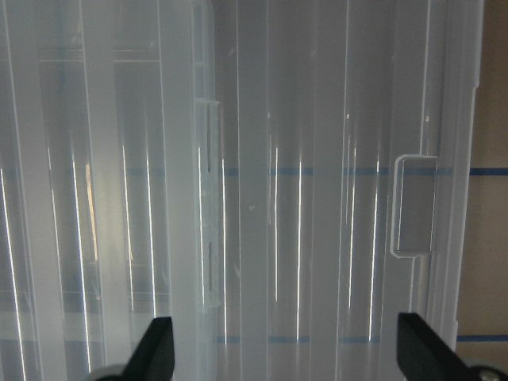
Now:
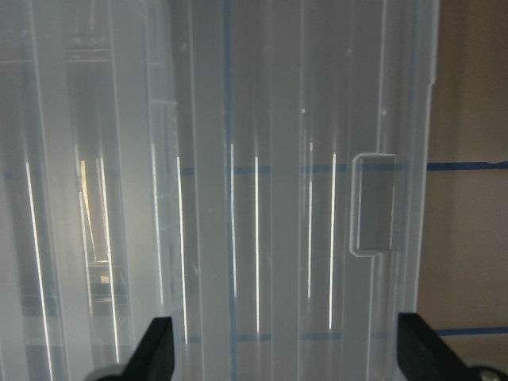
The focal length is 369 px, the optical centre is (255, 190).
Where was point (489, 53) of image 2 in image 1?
out of view
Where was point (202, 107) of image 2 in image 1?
[245, 106]
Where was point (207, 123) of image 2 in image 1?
[249, 122]
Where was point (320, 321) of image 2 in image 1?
[359, 323]
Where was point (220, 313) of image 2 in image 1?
[257, 314]
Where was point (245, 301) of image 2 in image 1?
[283, 301]
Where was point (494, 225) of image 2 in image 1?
out of view
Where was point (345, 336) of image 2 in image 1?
[384, 340]
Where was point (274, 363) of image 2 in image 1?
[311, 366]
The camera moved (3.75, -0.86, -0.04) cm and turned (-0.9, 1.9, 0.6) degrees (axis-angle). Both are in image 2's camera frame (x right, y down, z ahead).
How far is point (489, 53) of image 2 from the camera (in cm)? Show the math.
In image 1: out of view, so can't triangulate
Depth: about 46.1 cm
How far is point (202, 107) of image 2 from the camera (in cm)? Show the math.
In image 1: (245, 106)
Lens distortion: small
Corrected for the turn = (245, 106) rotated by (0.9, -1.9, -0.6) degrees = (232, 100)
Parallax in x = 232 - 202 = 30 px
Pixels from centre = 232 - 255 = -23 px
Depth = (focal length * move right - pixels from centre * move ahead) / parallax = (369 * 3.75 - (-23) * (-0.04)) / 30 = (1383.75 - 0.92) / 30 = 1382.83 / 30 = 46.1 cm
